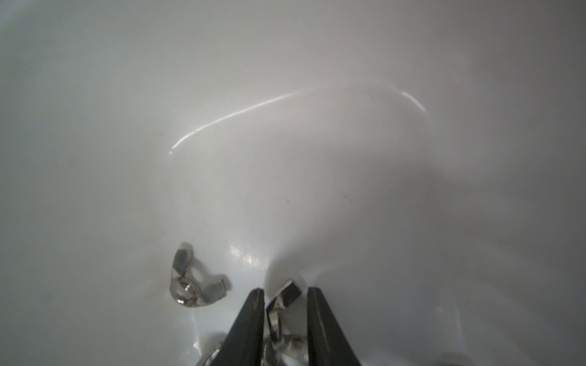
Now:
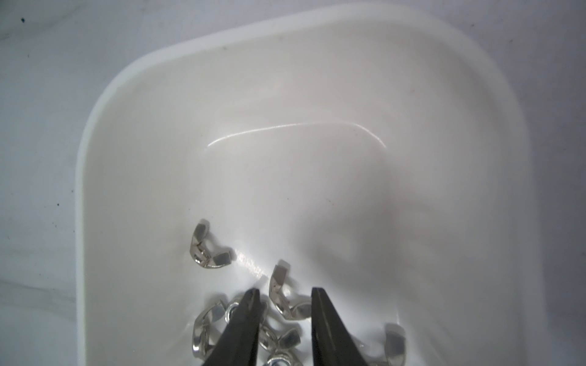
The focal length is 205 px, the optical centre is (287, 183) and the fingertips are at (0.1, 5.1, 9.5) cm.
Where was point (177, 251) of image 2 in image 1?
[155, 290]
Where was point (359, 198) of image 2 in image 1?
[383, 185]
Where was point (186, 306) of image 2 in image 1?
[177, 356]
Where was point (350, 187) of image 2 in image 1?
[369, 173]
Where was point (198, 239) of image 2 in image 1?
[179, 271]
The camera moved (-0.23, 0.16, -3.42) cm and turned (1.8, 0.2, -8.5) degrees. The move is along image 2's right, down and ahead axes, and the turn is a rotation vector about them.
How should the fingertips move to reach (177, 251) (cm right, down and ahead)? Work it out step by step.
In image 1: (155, 290)
Lens distortion: small
With the camera's turn undone = (155, 290) rotated by (-1.8, -0.2, 8.5) degrees = (137, 277)
Shift in x = 137 - 177 = -40 px
Pixels from centre = 137 - 287 = -150 px
Depth = (focal length * move right - pixels from centre * move ahead) / shift = (205 * (-0.23) - (-150) * (-3.42)) / (-40) = (-47.15 - 513) / (-40) = -560.15 / (-40) = 14.0 cm
Right of the camera ≈ -7.5 cm
Down from the camera ≈ 4.3 cm
Offset = (right, down, depth) - fingertips = (-7.5, 4.3, 14.0) - (0.1, 5.1, 9.5) = (-7.6, -0.8, 4.5) cm
Between the fingers? no
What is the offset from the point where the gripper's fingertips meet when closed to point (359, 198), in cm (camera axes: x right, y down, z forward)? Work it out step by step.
In image 1: (383, 185)
Lens distortion: small
With the camera's turn undone = (383, 185) rotated by (-1.8, -0.2, 8.5) degrees = (380, 206)
Shift in x = 380 - 359 = 21 px
Pixels from centre = 380 - 287 = 93 px
Depth = (focal length * move right - pixels from centre * move ahead) / shift = (205 * (-0.23) - 93 * (-3.42)) / 21 = (-47.15 - (-318.06)) / 21 = 270.91 / 21 = 12.9 cm
Right of the camera = (x - centre x) * depth / focal length = (359 - 287) * 12.9 / 205 = 4.5 cm
Down from the camera = (y - centre y) * depth / focal length = (198 - 183) * 12.9 / 205 = 0.9 cm
Offset = (right, down, depth) - fingertips = (4.5, 0.9, 12.9) - (0.1, 5.1, 9.5) = (4.4, -4.2, 3.4) cm
Between the fingers? no
